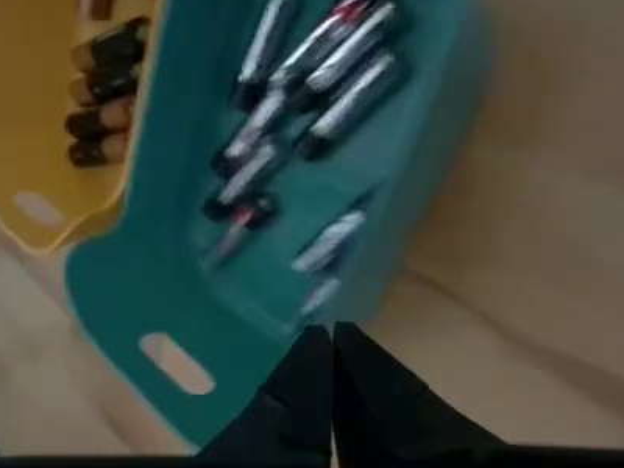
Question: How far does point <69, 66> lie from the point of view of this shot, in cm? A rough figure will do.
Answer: 25 centimetres

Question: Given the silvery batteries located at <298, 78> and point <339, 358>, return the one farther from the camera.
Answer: the silvery batteries located at <298, 78>

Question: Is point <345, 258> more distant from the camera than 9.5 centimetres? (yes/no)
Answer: yes

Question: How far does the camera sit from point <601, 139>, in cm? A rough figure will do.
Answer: 14 centimetres

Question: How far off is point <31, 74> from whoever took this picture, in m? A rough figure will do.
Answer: 0.24 metres

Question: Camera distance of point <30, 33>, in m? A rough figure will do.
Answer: 0.24 metres

